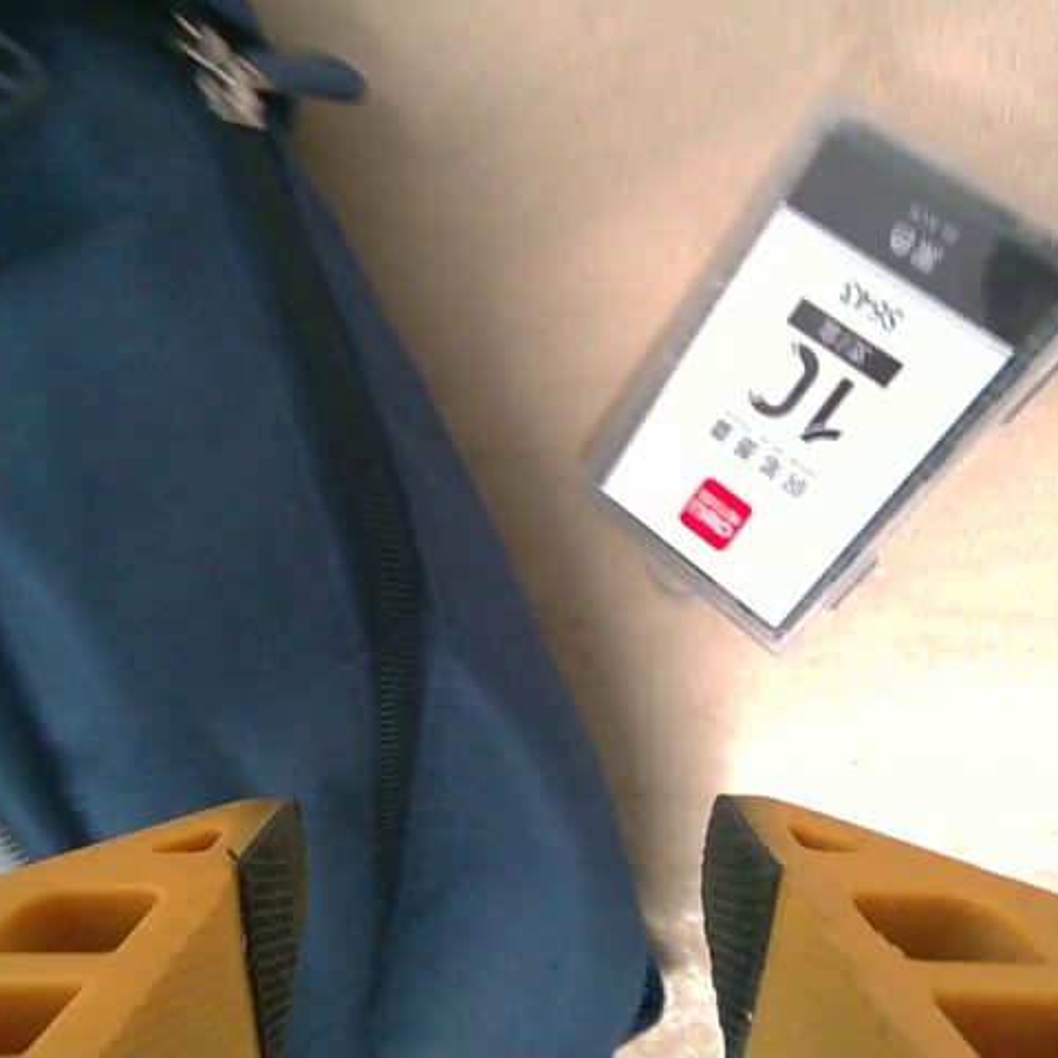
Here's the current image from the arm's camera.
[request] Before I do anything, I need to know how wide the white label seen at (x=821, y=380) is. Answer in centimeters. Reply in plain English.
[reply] Maybe 5 centimeters.
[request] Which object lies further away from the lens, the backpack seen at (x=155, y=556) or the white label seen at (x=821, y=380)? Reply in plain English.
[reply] The white label is the more distant one.
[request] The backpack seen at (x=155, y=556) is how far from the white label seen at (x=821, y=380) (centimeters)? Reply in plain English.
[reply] Roughly 12 centimeters in a straight line.
